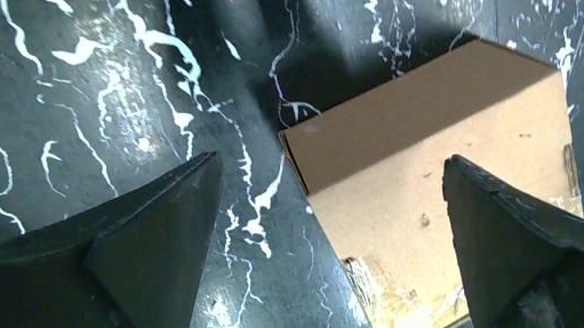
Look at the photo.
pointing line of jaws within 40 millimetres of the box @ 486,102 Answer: nope
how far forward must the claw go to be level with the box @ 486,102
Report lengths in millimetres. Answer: 32 millimetres
